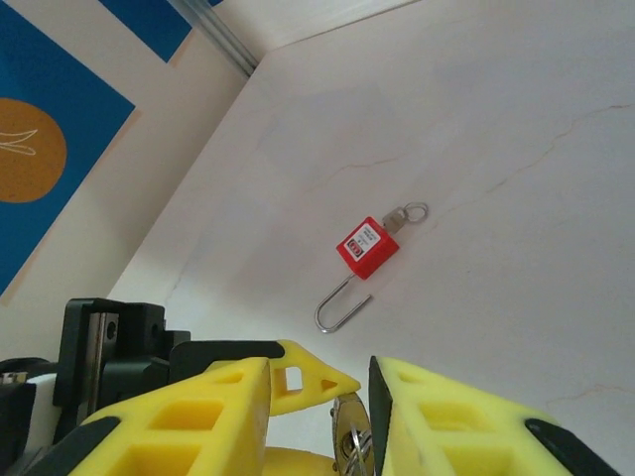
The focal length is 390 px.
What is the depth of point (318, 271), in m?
0.398
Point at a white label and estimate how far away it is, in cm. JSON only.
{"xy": [360, 243], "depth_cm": 35.4}
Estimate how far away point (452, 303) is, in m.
0.294
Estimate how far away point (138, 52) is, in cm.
71.7
